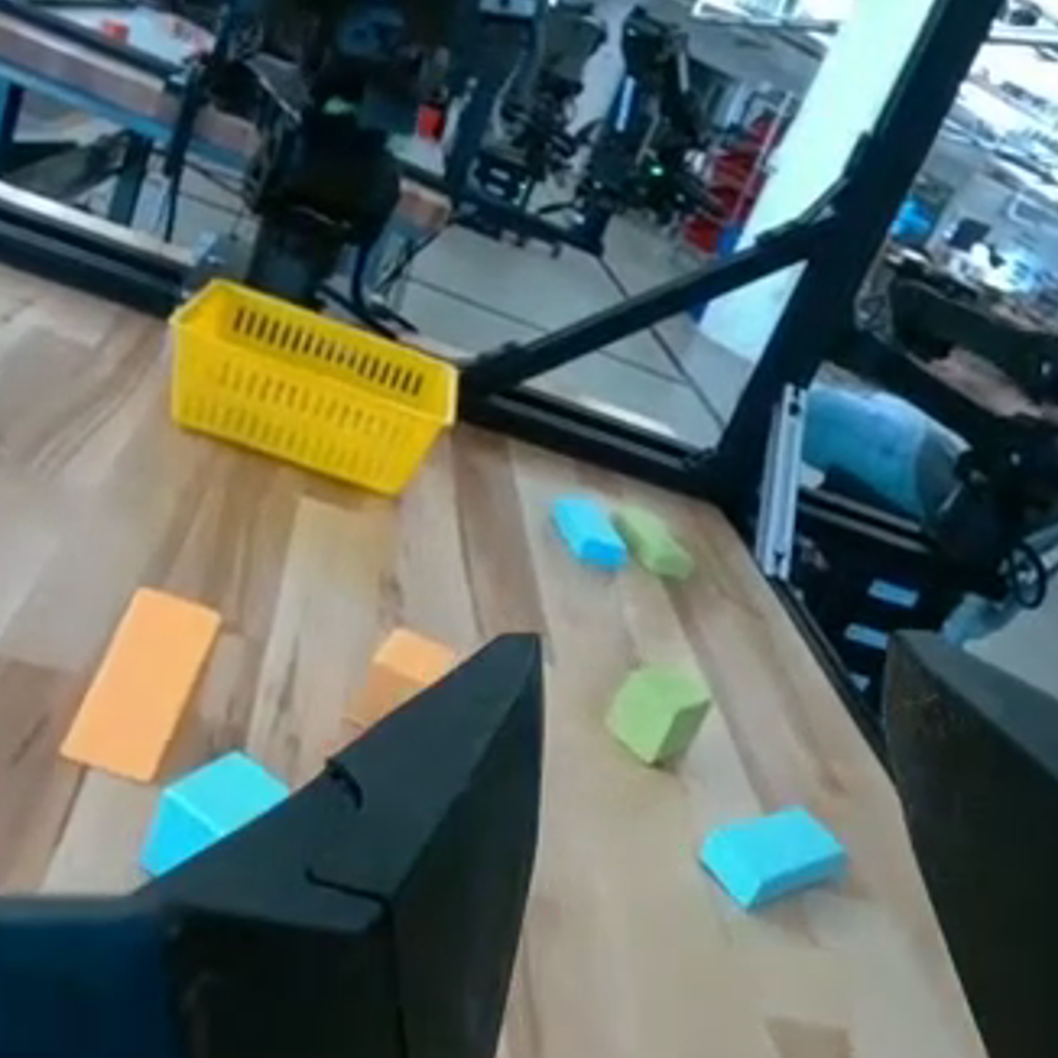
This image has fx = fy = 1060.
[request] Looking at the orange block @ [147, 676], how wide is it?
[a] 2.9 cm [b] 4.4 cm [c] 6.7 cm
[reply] [a] 2.9 cm
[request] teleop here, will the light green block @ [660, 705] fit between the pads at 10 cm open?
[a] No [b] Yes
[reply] [b] Yes
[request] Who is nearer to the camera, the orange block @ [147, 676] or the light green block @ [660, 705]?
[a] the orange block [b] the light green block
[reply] [a] the orange block
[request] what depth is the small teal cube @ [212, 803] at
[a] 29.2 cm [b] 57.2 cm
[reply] [a] 29.2 cm
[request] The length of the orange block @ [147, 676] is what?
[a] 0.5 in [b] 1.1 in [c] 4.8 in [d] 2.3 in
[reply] [d] 2.3 in
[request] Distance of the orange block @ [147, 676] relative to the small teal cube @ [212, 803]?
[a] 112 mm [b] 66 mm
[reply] [b] 66 mm
